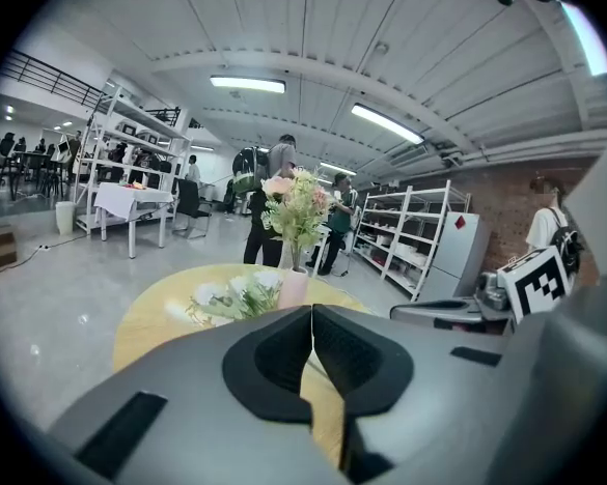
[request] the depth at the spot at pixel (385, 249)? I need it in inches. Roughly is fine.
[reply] The spot at pixel (385, 249) sits about 129 in away.
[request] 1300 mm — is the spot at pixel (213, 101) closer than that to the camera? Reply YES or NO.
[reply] NO
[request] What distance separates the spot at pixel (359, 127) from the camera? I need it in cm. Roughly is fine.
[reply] The spot at pixel (359, 127) sits about 263 cm away.
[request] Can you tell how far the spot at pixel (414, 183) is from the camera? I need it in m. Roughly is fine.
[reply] The camera is 3.33 m from the spot at pixel (414, 183).
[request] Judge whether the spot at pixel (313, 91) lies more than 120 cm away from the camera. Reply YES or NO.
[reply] YES
